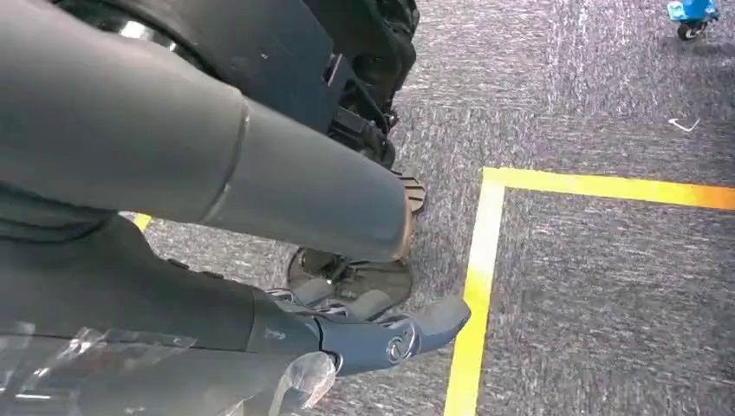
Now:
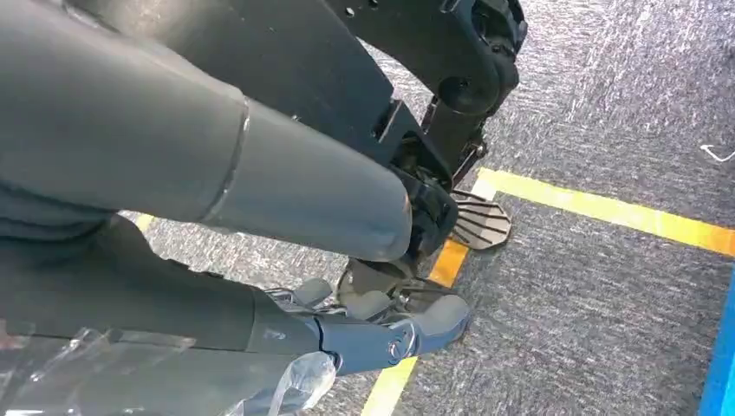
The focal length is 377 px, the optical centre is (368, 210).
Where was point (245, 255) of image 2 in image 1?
hidden
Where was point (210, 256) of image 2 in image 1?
hidden
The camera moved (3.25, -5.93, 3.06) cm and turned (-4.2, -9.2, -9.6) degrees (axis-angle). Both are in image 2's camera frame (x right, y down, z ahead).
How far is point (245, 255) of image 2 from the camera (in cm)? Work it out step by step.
Match in image 1: hidden, so can't triangulate
Estimated depth ≈ 82.3 cm
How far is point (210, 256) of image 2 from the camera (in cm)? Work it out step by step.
Match in image 1: hidden, so can't triangulate
Estimated depth ≈ 84.8 cm
